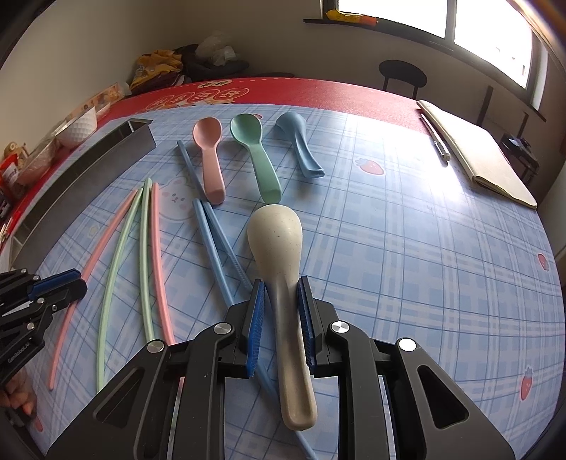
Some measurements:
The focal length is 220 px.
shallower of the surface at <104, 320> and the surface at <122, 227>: The surface at <104, 320>.
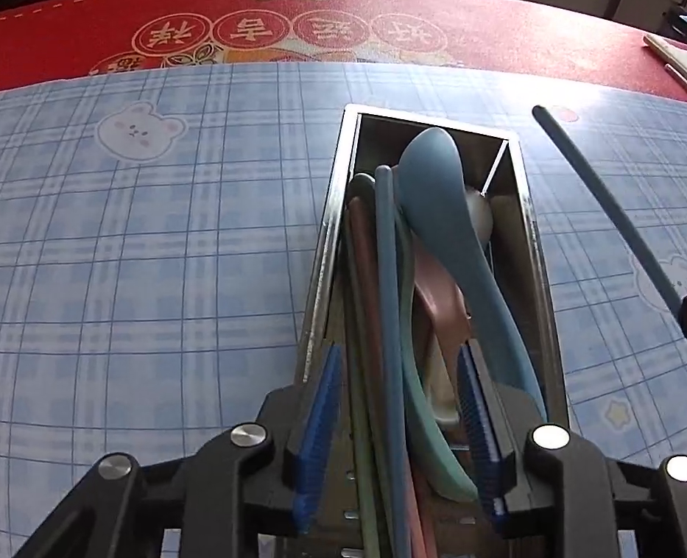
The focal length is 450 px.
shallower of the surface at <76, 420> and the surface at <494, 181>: The surface at <76, 420>.
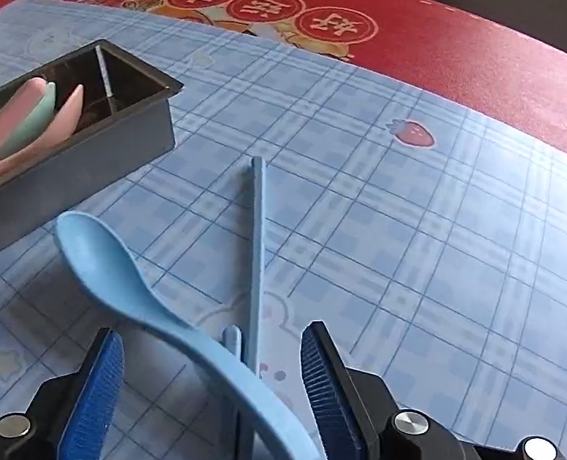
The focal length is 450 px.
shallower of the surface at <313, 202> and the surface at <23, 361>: The surface at <23, 361>.
